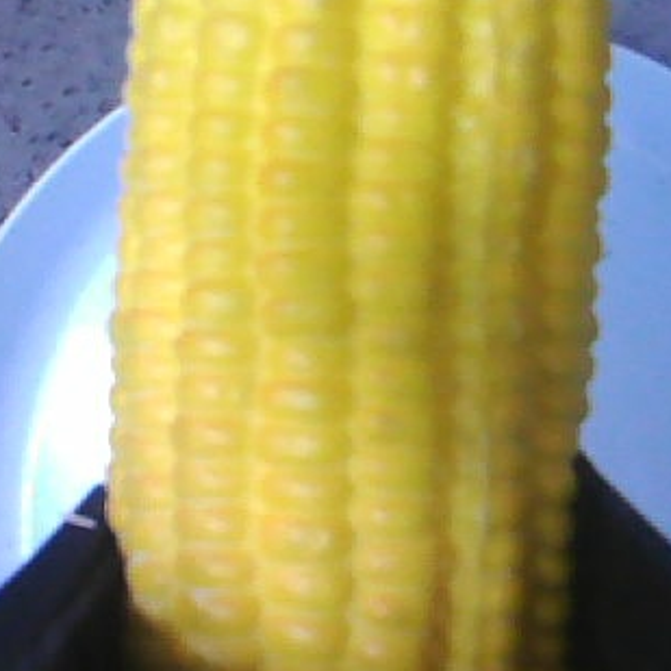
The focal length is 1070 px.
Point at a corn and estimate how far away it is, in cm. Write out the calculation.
Pixel: (370, 55)
Edge pixels: (119, 308), (591, 334)
Span in pixels = √((591 - 119)² + (334 - 308)²) = 473 px
Real span ≈ 4.1 cm
Distance = focal length × real span / span in pixels = 1070 × 4.1 / 473 = 9.3 cm
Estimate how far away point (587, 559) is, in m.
0.093
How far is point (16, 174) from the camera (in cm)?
23.0
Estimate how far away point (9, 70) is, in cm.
23.4
